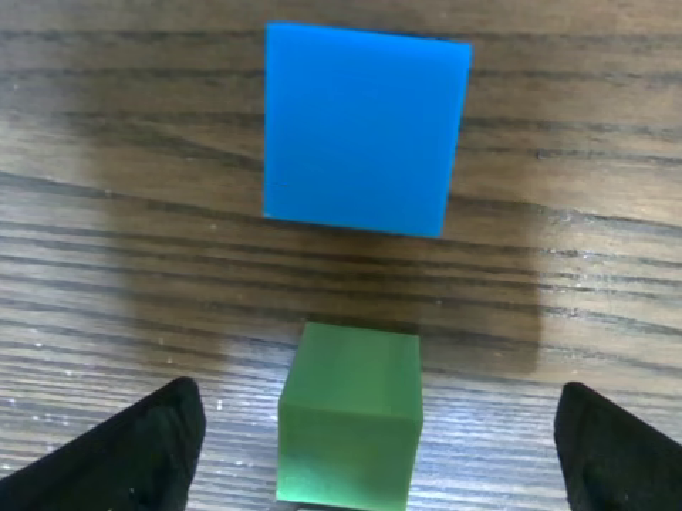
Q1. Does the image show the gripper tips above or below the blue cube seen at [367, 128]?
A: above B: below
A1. B

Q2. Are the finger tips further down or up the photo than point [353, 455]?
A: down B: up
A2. B

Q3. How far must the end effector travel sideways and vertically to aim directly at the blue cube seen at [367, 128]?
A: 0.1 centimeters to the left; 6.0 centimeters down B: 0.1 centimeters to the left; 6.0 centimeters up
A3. B

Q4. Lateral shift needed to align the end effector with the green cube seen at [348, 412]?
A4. 0.5 centimeters to the left

